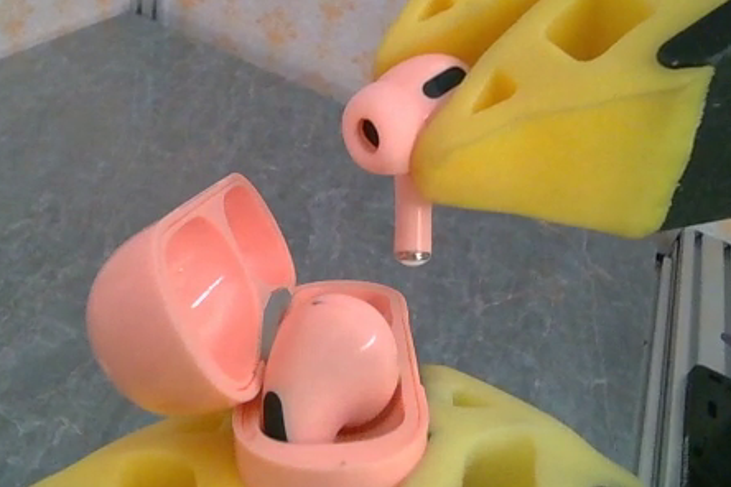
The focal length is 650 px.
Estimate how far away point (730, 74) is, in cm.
7.4
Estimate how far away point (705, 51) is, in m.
0.072
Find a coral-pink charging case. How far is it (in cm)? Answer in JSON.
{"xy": [175, 306], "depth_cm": 6.2}
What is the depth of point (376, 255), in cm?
56.8
